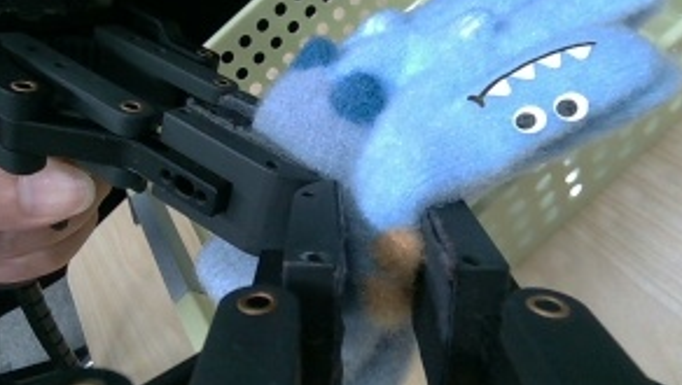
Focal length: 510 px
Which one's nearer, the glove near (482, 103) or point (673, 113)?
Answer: The glove near (482, 103).
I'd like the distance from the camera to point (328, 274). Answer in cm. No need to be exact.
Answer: 7 cm.
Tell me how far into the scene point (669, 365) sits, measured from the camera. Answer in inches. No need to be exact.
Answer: 8 in.
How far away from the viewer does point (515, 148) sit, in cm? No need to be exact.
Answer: 9 cm.
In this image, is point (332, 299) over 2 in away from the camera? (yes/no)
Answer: Yes.
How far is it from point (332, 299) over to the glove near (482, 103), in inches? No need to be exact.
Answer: 2 in.
